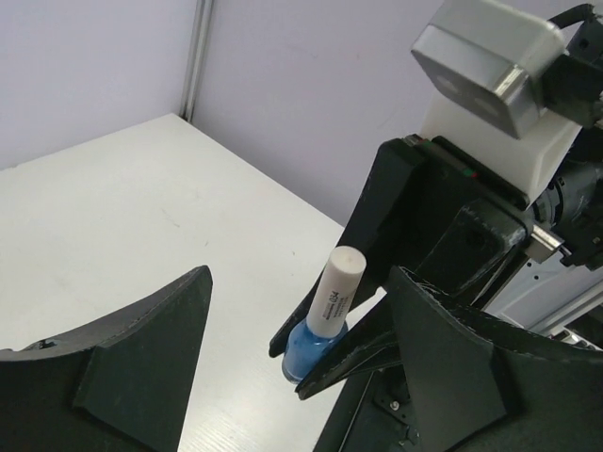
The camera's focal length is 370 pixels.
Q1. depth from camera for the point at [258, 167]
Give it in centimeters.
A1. Approximately 97.7 centimeters

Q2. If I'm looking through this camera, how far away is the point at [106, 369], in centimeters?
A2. Approximately 7.2 centimeters

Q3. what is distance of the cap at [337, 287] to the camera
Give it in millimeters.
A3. Approximately 153 millimeters

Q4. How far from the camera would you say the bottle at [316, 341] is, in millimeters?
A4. Approximately 173 millimeters

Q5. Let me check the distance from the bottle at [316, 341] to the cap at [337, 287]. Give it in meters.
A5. Approximately 0.035 meters

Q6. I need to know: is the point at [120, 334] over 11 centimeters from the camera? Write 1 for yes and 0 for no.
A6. 0

